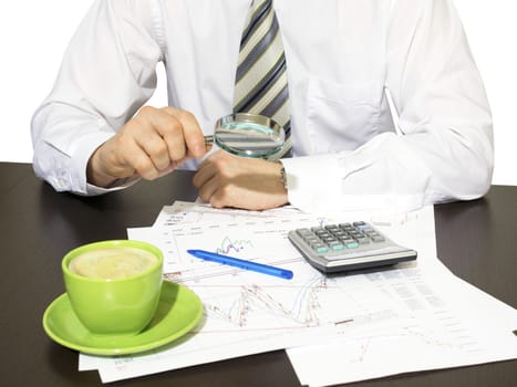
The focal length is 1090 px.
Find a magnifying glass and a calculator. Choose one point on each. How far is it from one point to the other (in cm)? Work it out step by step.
Magnifying glass: at (248, 135), depth ≈ 126.0 cm
Calculator: at (348, 247), depth ≈ 115.1 cm
Offset across the image ≈ 16.3 cm
Depth offset = 126.0 - 115.1 = 10.9 cm
Distance = √(offset across the image² + depth offset²) = √(16.3² + 10.9²) = 19.6 cm
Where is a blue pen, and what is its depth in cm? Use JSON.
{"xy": [241, 263], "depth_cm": 114.0}
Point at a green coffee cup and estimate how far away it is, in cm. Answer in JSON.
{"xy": [114, 285], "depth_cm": 95.9}
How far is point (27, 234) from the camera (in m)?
1.235
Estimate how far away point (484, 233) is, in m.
1.264
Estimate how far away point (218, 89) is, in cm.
165.9
